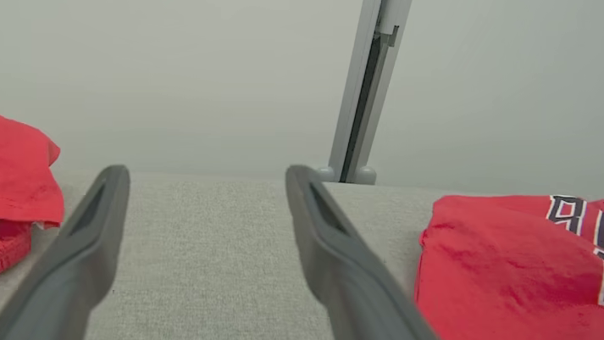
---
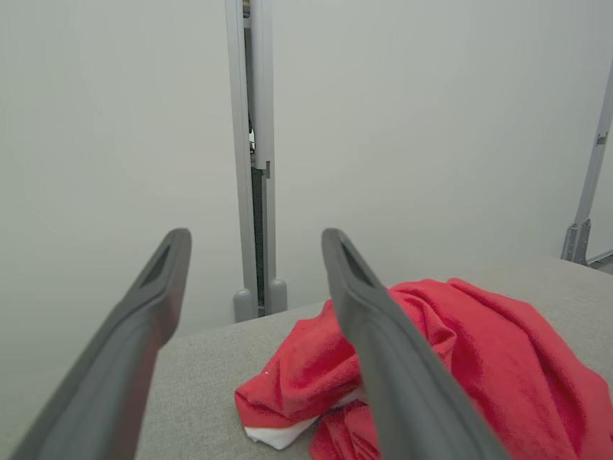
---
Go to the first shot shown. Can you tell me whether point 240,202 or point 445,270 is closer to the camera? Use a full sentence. From the camera's viewpoint, the closer of point 240,202 and point 445,270 is point 445,270.
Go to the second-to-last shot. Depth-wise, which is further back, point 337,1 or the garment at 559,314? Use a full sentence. Ranking point 337,1 and the garment at 559,314 by depth, the farther comes out as point 337,1.
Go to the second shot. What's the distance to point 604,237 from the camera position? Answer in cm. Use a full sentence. Point 604,237 sits 118.4 centimeters from the camera.
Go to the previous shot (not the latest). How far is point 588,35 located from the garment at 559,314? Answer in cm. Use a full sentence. The segment joining point 588,35 and the garment at 559,314 has a length of 67.3 centimeters.
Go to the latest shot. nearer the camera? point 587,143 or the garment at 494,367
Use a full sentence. Between the garment at 494,367 and point 587,143, the nearer to the camera turns out to be the garment at 494,367.
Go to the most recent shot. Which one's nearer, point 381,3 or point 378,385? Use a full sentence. Between point 381,3 and point 378,385, the one more in the foreground is point 378,385.
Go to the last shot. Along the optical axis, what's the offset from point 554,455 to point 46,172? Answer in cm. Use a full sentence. From the viewpoint, point 46,172 is farther than point 554,455 by approximately 31.9 centimeters.
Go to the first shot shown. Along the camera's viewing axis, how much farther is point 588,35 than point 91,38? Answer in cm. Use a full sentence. Along the optical axis, point 588,35 is offset behind point 91,38 by 18.6 centimeters.
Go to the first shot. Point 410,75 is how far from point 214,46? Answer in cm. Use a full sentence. The segment joining point 214,46 and point 410,75 has a length of 33.7 centimeters.
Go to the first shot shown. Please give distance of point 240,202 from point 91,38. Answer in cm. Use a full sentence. The segment joining point 240,202 and point 91,38 has a length of 40.4 centimeters.
